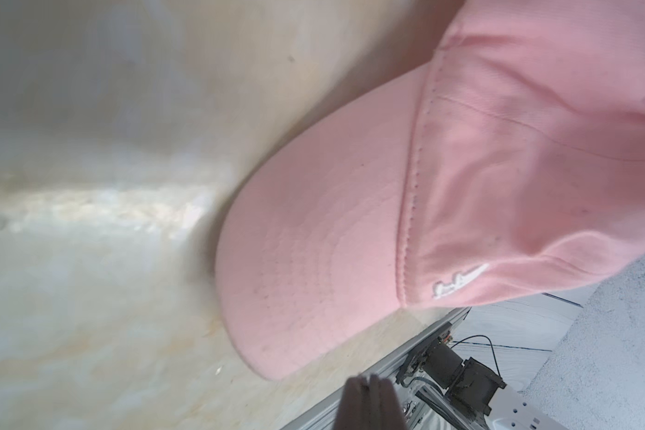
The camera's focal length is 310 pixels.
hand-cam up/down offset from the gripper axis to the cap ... up by 4.4cm
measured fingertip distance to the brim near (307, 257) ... 4.6cm
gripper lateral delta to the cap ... right by 5.7cm
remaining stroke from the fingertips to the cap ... 5.2cm
